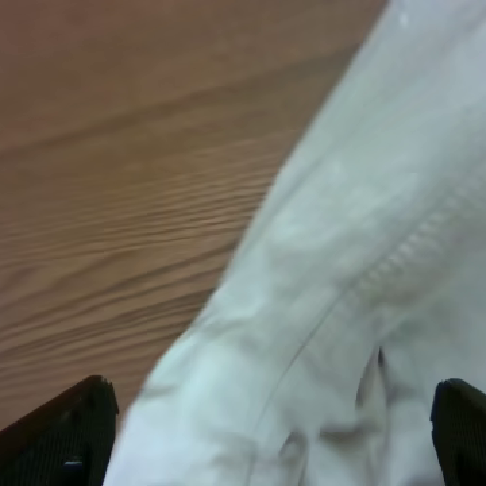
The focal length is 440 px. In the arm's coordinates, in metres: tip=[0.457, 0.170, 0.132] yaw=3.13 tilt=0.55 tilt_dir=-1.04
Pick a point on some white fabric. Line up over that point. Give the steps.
White fabric: pixel (473, 249)
Spot straight below the gripper: (355, 317)
Gap right in the picture ≈ 0.058 m
Gap up in the picture ≈ 0.037 m
Picture right, in the arm's axes = (cos(yaw), sin(yaw)) = (cos(3.13), sin(3.13)) = (-1.000, 0.012)
Picture up, in the arm's axes = (-sin(yaw), cos(yaw)) = (-0.012, -1.000)
Move = gap right × picture right + gap up × picture up = 0.058 × (-1.000, 0.012) + 0.037 × (-0.012, -1.000) = (-0.058, -0.036) m
Target = tip + move = (0.457, 0.170) + (-0.058, -0.036) = (0.399, 0.134) m
Length of the move = √((-0.058)² + (-0.036)²) = 0.068 m
Lined up before the move (within 0.02 m)? 0.068 ≥ 0.02, so no
